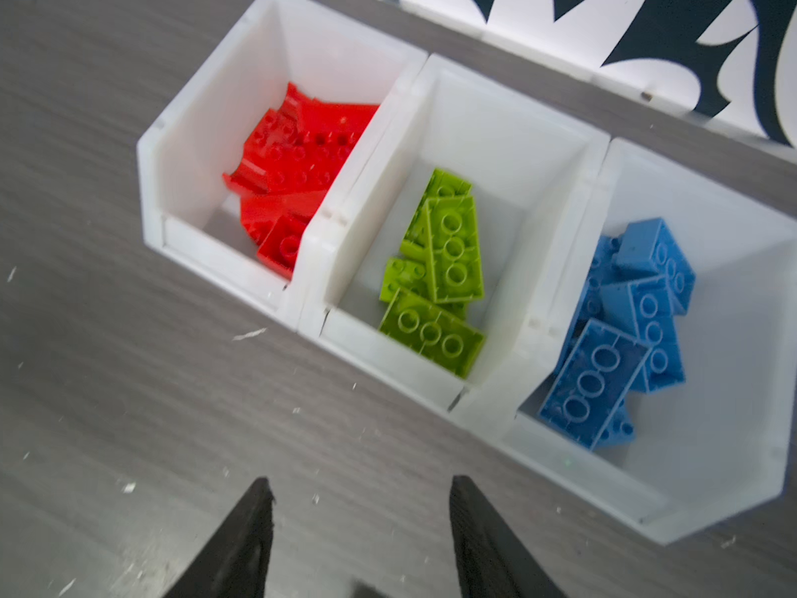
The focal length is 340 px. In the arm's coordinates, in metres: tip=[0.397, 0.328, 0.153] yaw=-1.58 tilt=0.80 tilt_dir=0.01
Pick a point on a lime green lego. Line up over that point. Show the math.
Lime green lego: at (453, 264)
Spot straight below the gripper: (365, 453)
Error right in the picture ~ 0.058 m
Error up in the picture ~ 0.108 m
Picture right, in the arm's axes = (cos(yaw), sin(yaw)) = (cos(-1.58), sin(-1.58)) = (-0.009, -1.000)
Picture up, in the arm's axes = (-sin(yaw), cos(yaw)) = (1.000, -0.009)
Move = error right * picture right + error up * picture up = 0.058 * (-0.009, -1.000) + 0.108 * (1.000, -0.009) = (0.107, -0.059) m
Goal = tip + move = (0.397, 0.328) + (0.107, -0.059) = (0.504, 0.269) m
Length of the move = sqrt(0.107**2 + (-0.059)**2) = 0.122 m
Lined up to begin with (within 0.02 m)? 0.122 >= 0.02, so no
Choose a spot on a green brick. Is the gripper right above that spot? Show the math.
Green brick: at (403, 270)
Spot straight below the gripper: (365, 453)
Error right in the picture ~ 0.028 m
Error up in the picture ~ 0.113 m
Picture right, in the arm's axes = (cos(yaw), sin(yaw)) = (cos(-1.58), sin(-1.58)) = (-0.009, -1.000)
Picture up, in the arm's axes = (-sin(yaw), cos(yaw)) = (1.000, -0.009)
Move = error right * picture right + error up * picture up = 0.028 * (-0.009, -1.000) + 0.113 * (1.000, -0.009) = (0.113, -0.029) m
Goal = tip + move = (0.397, 0.328) + (0.113, -0.029) = (0.510, 0.299) m
Length of the move = sqrt(0.113**2 + (-0.029)**2) = 0.117 m
Lined up (within 0.02 m)? 0.117 >= 0.02, so no
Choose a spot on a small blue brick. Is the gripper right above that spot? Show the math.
Small blue brick: at (649, 252)
Spot straight below the gripper: (365, 453)
Error right in the picture ~ 0.180 m
Error up in the picture ~ 0.112 m
Picture right, in the arm's axes = (cos(yaw), sin(yaw)) = (cos(-1.58), sin(-1.58)) = (-0.009, -1.000)
Picture up, in the arm's axes = (-sin(yaw), cos(yaw)) = (1.000, -0.009)
Move = error right * picture right + error up * picture up = 0.180 * (-0.009, -1.000) + 0.112 * (1.000, -0.009) = (0.110, -0.181) m
Goal = tip + move = (0.397, 0.328) + (0.110, -0.181) = (0.507, 0.147) m
Length of the move = sqrt(0.110**2 + (-0.181)**2) = 0.212 m
Lined up (within 0.02 m)? 0.212 >= 0.02, so no
